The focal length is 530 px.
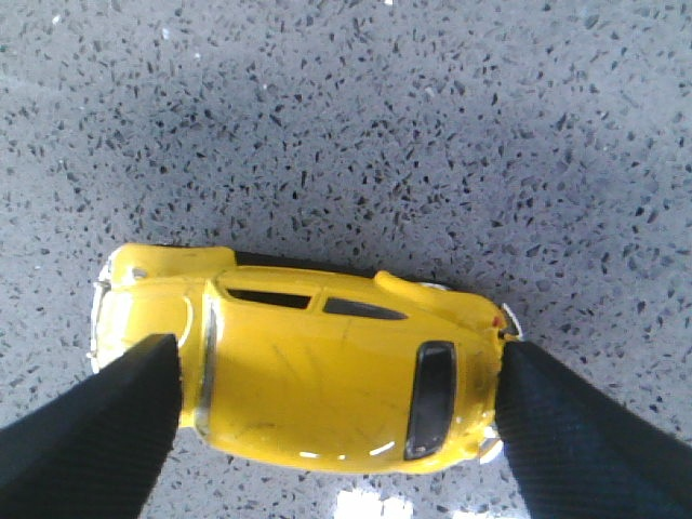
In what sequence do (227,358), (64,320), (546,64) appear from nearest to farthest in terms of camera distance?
(227,358) → (546,64) → (64,320)

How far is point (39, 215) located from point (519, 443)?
14.5 cm

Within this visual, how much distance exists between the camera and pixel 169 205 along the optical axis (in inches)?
6.05

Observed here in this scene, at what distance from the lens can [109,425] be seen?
0.282 feet

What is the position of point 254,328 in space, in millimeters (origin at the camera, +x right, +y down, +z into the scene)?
(-18, 17, 111)

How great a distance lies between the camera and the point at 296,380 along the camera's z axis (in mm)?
109

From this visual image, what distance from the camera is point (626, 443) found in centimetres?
7.9

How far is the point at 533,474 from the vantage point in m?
0.102

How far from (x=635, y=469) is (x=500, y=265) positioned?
7.2 centimetres

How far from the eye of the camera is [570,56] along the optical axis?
0.135 metres

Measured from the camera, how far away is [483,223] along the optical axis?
14.1 cm

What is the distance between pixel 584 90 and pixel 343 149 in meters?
0.063

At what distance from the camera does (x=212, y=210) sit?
15.2cm

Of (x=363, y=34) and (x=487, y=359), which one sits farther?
(x=363, y=34)

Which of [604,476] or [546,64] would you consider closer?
[604,476]

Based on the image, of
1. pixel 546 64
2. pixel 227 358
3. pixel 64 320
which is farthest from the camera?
pixel 64 320

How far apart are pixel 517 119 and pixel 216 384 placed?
0.320 feet

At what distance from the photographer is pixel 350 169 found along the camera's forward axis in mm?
145

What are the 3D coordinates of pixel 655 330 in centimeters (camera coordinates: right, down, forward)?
(8.0, 2.1, 13.7)

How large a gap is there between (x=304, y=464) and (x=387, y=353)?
0.029 meters

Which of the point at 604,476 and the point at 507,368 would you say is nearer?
the point at 604,476

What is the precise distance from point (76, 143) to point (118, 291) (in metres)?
0.061

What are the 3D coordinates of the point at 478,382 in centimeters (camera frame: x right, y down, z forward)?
(2.9, 2.9, 11.4)
